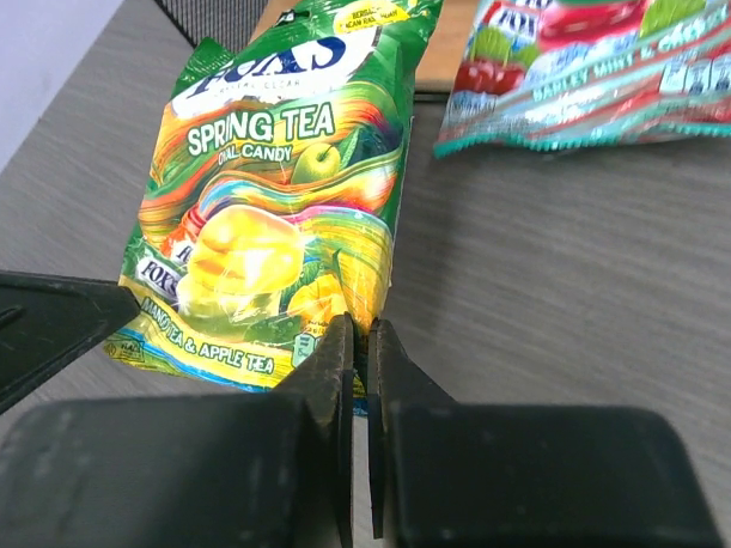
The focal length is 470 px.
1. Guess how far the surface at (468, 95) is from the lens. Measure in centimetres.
I'd estimate 21.4 centimetres.
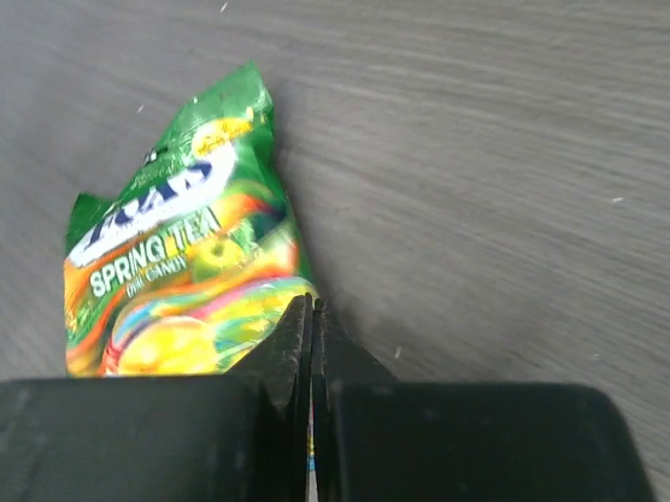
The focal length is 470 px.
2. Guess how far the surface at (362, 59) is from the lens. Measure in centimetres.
I'd estimate 20.5 centimetres.
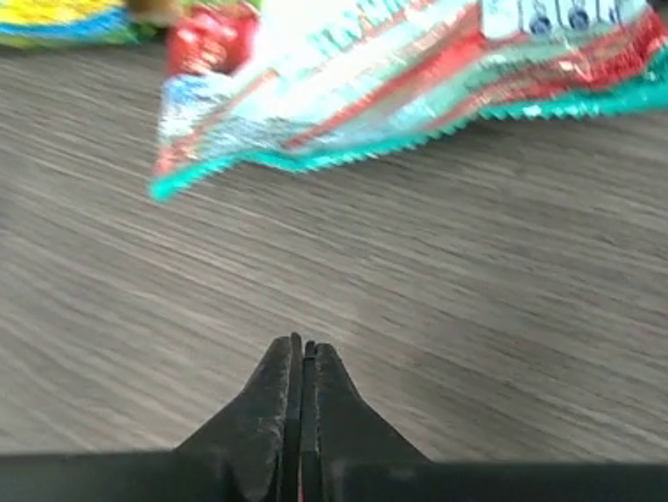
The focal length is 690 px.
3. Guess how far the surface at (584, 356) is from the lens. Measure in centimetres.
I'd estimate 16.0 centimetres.
